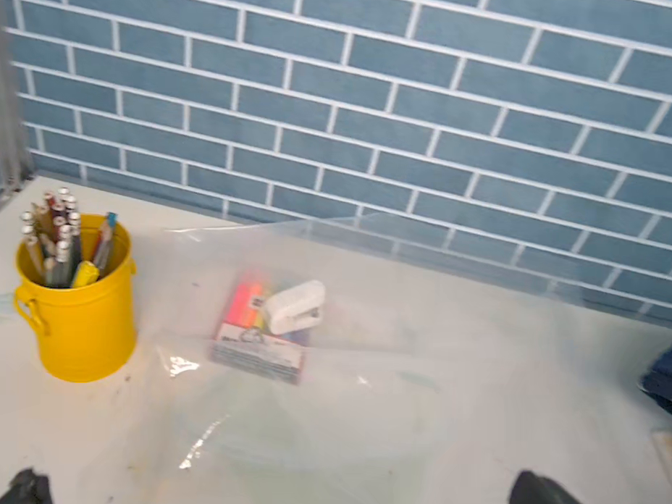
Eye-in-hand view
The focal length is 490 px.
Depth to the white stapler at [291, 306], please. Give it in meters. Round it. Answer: 0.54
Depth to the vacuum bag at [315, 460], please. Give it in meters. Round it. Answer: 0.44
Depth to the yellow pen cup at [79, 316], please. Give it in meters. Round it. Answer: 0.39
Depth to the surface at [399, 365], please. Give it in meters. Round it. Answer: 0.53
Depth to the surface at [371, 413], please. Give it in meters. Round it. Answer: 0.48
